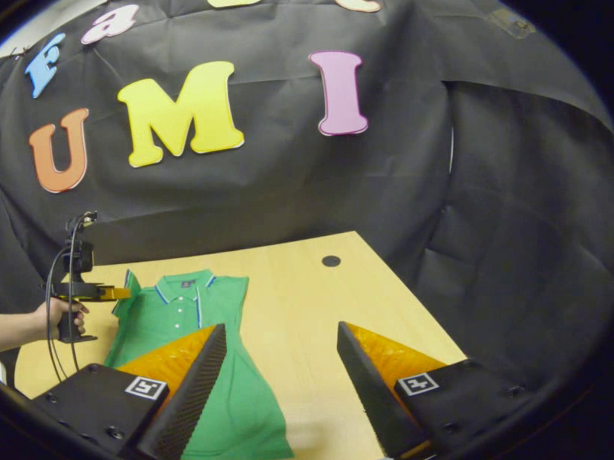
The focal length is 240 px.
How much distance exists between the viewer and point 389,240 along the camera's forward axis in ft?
2.920

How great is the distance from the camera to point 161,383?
6.2cm

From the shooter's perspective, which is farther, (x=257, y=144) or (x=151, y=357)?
(x=257, y=144)

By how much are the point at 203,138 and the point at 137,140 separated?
0.684 feet

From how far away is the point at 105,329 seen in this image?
1.247 feet

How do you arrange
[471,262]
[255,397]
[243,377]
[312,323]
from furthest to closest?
[471,262], [312,323], [243,377], [255,397]

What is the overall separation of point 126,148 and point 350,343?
0.755 m

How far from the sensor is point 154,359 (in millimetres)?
85

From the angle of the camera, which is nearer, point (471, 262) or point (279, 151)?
point (279, 151)

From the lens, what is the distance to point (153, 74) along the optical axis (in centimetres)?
42.9

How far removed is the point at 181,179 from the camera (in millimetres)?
598

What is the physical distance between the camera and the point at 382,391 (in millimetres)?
72

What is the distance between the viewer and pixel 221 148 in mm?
593

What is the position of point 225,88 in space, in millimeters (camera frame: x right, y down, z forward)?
(-212, -447, 518)

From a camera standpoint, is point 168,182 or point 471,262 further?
point 471,262

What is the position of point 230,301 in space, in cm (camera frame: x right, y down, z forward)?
(-18.3, 20.1, 53.5)

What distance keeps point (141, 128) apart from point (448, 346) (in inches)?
38.63

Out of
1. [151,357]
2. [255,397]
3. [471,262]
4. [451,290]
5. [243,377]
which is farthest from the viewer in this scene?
[451,290]

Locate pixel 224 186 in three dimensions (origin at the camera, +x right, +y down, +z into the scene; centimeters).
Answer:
(-23.6, -14.3, 64.5)

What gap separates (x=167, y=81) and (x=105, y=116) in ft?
0.763

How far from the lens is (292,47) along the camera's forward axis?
0.502m

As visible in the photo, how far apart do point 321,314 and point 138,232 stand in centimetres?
63.3

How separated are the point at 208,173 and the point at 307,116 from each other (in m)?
0.339
